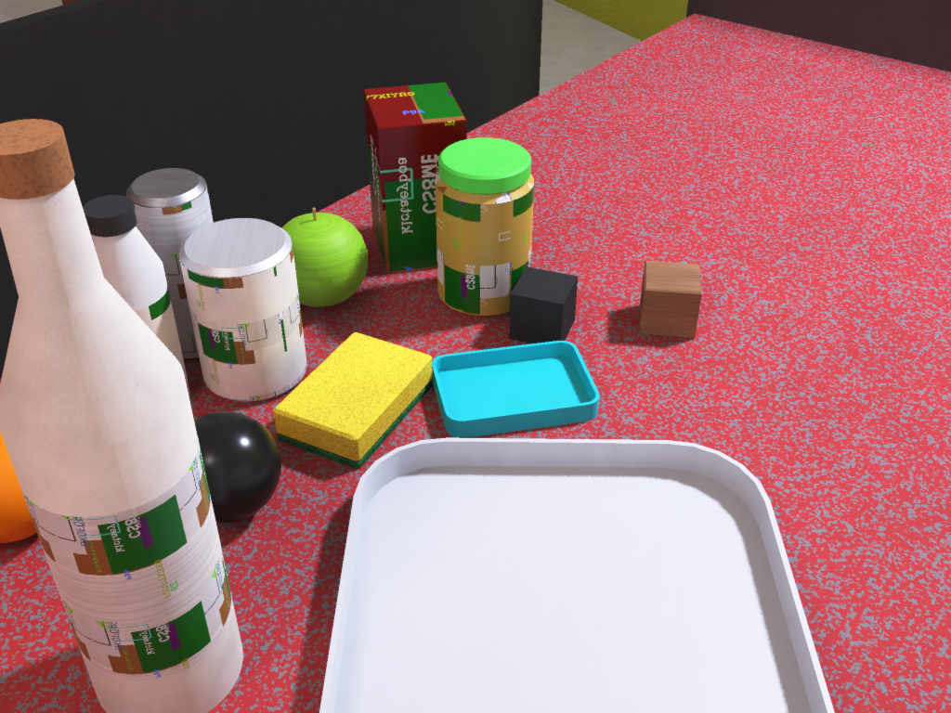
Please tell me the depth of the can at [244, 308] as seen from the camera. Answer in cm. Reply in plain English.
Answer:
66.8 centimetres.
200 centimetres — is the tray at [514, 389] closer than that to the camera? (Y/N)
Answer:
Y.
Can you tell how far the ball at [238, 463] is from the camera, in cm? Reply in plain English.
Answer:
Somewhere near 58.7 centimetres.
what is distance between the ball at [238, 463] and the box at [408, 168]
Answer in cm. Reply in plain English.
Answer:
I get 31.0 centimetres.
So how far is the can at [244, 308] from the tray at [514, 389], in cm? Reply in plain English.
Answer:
~19.5 centimetres
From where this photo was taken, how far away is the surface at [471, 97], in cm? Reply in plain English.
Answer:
I'd estimate 150.3 centimetres.
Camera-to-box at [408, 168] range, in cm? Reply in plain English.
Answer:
I'd say 80.1 centimetres.
